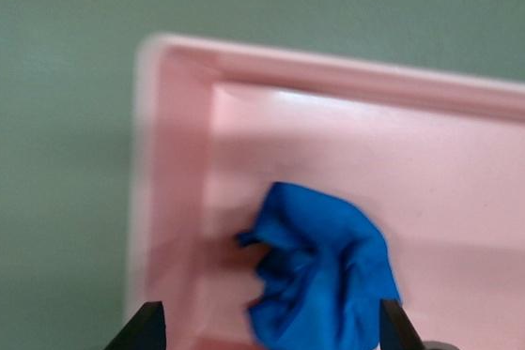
Compared with the jaws, the pink bin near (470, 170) is off to the right.
Projected onto the approach axis, the distance from the fingertips to the pink bin comes to 4.7 inches.
